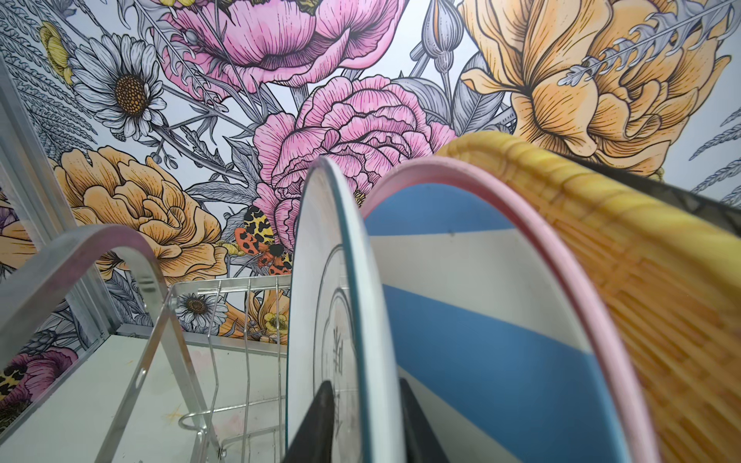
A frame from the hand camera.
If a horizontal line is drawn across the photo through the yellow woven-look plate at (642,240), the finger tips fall below it.
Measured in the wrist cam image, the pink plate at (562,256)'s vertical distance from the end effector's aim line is 5.4 cm up.
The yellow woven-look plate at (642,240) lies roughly 10.4 cm from the fingertips.
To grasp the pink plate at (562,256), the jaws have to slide right.
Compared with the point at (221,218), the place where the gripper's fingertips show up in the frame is lower.
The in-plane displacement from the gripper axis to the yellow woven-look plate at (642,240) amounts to 9.0 cm right and 5.2 cm up.
